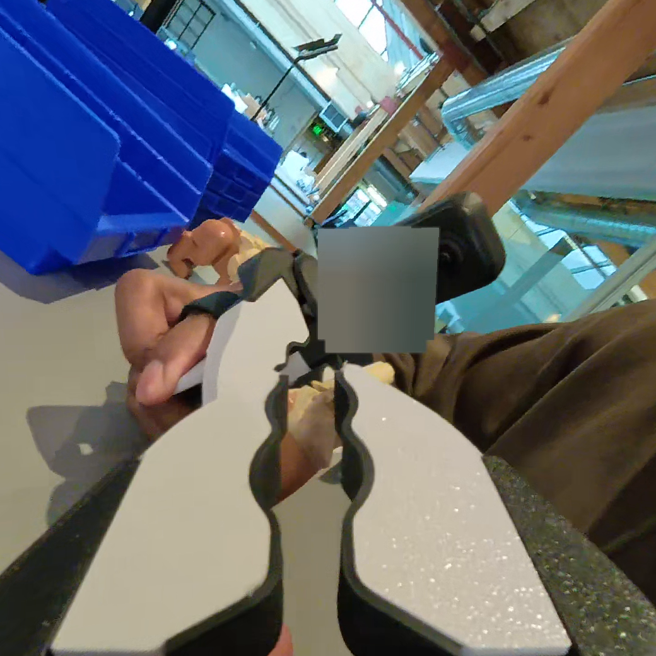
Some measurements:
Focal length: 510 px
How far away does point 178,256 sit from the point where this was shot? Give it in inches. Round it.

20 inches

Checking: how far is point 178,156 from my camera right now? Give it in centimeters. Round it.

49 centimeters

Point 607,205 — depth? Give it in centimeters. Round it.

474 centimeters

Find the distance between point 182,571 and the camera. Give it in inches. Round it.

3 inches

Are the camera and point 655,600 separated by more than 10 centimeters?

Yes

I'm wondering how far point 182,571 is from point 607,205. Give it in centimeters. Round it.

537 centimeters

